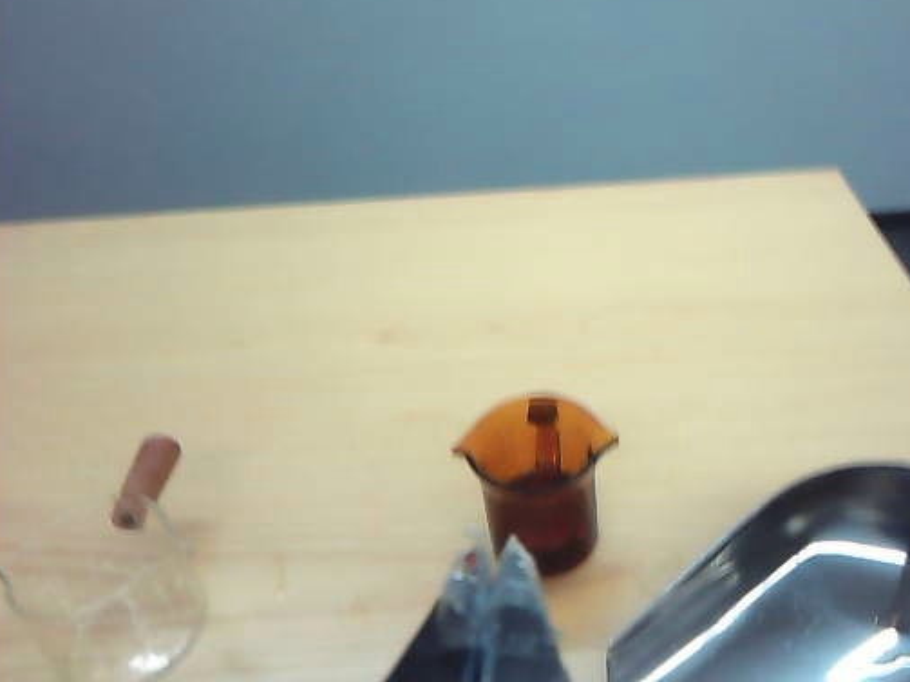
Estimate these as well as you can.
Query: By how much, and which way, is the shiny metal scoop seen at [871, 585] off to the side of the gripper?
Result: 12.4cm to the right
Query: fingertips to the shiny metal scoop seen at [871, 585], forward component along the tool axis only?
Result: 14.9cm
Query: How far does the TCP still need to travel forward to reach the level of the amber cup seen at [540, 482]?
Result: 17.9cm
